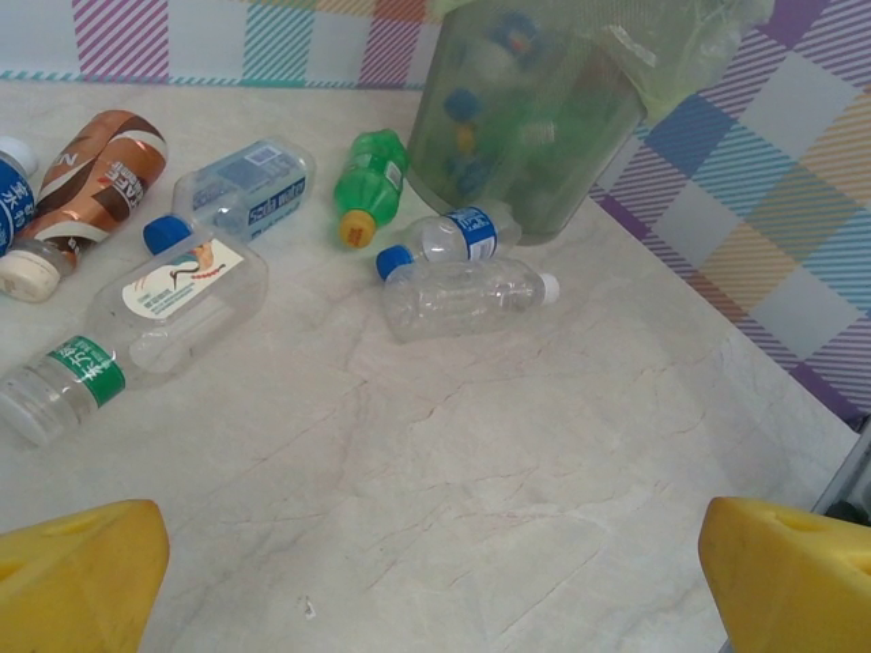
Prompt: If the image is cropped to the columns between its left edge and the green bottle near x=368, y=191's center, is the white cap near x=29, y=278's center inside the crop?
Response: Yes.

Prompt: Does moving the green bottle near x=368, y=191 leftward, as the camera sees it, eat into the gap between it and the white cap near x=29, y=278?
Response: Yes.

